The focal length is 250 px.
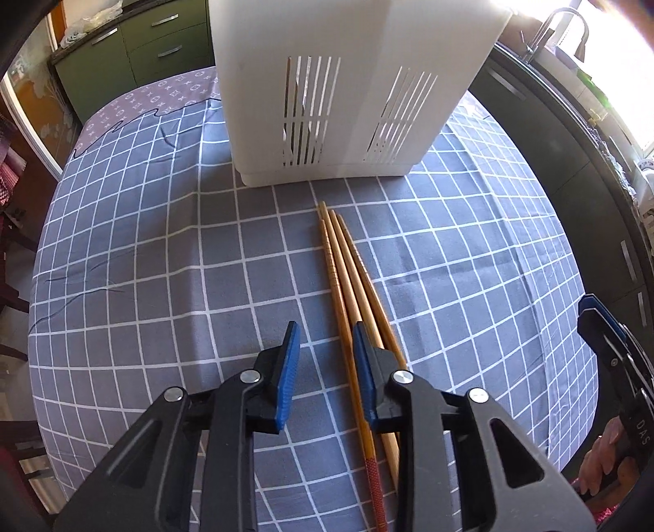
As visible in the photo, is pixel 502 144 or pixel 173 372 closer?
pixel 173 372

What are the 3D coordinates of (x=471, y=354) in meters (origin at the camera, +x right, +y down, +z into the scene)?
(0.100, 0.059, 0.143)

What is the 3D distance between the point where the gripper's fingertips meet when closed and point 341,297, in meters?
0.023

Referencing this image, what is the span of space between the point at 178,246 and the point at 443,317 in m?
0.177

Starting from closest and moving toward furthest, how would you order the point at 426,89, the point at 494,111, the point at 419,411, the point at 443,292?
the point at 419,411 → the point at 426,89 → the point at 443,292 → the point at 494,111

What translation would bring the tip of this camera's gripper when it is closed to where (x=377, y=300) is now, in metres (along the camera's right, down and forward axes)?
(0.031, -0.016, 0.011)

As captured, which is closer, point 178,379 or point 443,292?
point 178,379

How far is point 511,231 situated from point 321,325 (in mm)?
197

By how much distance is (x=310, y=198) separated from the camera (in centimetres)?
16.6

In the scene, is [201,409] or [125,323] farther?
[125,323]

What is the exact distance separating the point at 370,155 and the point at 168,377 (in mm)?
186

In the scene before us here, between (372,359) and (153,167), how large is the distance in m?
0.209

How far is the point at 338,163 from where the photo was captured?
0.157 metres

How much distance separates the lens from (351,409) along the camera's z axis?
123mm

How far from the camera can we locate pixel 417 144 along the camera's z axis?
148 millimetres

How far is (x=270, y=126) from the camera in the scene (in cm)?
11.4

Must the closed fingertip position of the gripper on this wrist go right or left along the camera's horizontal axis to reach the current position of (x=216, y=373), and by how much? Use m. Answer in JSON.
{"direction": "left", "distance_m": 0.059}

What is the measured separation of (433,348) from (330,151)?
13.8 centimetres

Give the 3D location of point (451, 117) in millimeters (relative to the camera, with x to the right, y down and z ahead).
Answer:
(157, -188, 243)

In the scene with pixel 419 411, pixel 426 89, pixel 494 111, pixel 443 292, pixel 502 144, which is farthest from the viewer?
pixel 494 111

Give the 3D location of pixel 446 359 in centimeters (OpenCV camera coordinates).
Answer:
(7.8, 5.8, 14.0)

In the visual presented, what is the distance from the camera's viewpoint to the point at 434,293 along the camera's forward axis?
0.154 meters

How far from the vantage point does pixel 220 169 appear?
0.541 feet

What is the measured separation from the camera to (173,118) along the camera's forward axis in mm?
183

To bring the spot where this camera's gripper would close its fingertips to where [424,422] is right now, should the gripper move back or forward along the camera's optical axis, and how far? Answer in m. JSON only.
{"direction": "back", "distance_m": 0.075}

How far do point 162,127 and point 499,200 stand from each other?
1.117 feet

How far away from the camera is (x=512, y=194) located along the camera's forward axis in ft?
0.690
